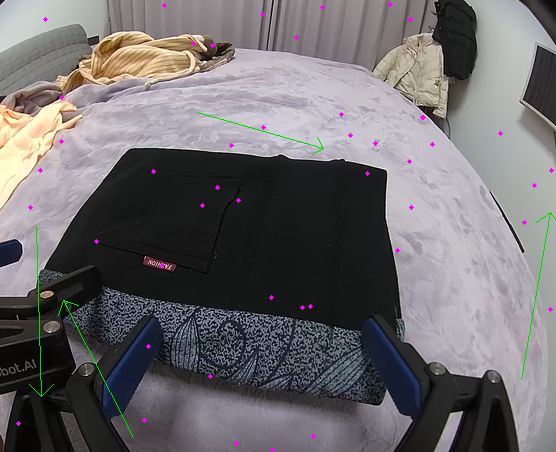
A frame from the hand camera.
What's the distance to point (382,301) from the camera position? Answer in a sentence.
In this image, the depth of point (382,301) is roughly 5.2 inches.
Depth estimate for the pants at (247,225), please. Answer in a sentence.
The photo places the pants at (247,225) at a depth of 6.4 inches.
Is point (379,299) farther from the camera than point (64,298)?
yes
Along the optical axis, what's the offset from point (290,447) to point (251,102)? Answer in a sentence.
In this image, point (251,102) is behind point (290,447) by roughly 13.3 inches.
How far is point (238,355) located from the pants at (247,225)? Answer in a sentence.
The straight-line distance between point (238,355) and the pants at (247,225) is 3.4 inches.
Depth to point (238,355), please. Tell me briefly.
Point (238,355) sits 4.3 inches from the camera.
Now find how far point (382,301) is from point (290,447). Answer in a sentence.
The vector from point (290,447) to point (382,301) has a length of 4.3 inches.
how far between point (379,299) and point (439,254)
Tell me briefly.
The straight-line distance between point (379,299) and point (439,254) is 5.7 inches.
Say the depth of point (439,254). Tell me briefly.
The depth of point (439,254) is 8.6 inches.
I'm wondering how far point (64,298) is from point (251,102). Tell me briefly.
The distance separating point (251,102) and point (64,298) is roughly 18.3 inches.
